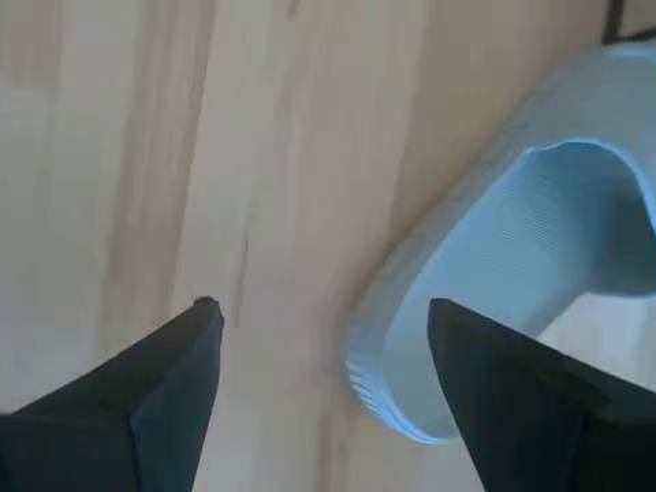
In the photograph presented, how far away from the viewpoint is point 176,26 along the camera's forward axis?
172 millimetres

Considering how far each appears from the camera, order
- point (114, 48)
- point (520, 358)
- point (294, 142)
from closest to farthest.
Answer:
point (520, 358) < point (114, 48) < point (294, 142)

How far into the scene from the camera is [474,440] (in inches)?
3.47

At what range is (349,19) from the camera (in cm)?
20.6

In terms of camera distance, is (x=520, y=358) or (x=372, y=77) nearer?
(x=520, y=358)

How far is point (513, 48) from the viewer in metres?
0.245

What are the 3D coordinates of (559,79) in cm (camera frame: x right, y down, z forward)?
(11.8, -8.5, 23.6)

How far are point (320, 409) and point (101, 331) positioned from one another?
107mm

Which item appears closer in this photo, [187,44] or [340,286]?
[187,44]

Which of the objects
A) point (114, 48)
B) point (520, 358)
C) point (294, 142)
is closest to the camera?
point (520, 358)

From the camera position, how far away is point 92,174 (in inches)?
6.46

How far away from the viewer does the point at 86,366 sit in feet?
0.559

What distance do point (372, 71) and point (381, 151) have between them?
37 millimetres

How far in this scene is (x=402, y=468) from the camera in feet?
0.786

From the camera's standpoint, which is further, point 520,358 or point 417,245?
point 417,245

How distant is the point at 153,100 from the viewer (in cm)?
17.1

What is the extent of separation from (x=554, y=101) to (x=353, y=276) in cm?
13.2

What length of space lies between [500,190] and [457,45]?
0.254ft

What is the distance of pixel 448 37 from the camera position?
0.228 meters

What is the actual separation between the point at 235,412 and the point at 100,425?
0.163m

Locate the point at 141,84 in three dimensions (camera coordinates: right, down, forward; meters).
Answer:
(-0.073, -0.064, 0.169)

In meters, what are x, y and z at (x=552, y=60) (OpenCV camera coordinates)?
(0.125, -0.103, 0.257)
